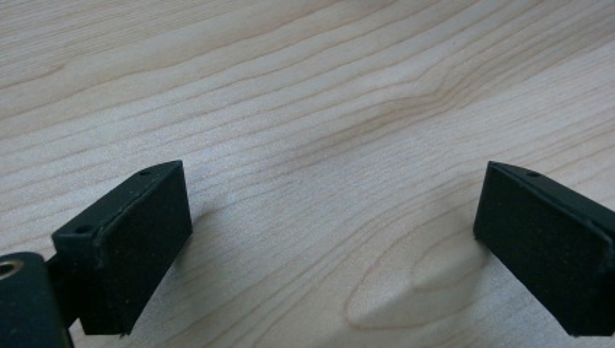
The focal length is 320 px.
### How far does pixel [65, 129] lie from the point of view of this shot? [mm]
111 millimeters

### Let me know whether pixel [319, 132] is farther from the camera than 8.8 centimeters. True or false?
True

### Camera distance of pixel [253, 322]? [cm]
8.6 centimeters

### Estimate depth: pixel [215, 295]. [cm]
8.9 centimeters

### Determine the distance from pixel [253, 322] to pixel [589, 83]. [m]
0.152 meters

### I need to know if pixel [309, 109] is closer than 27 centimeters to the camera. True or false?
True

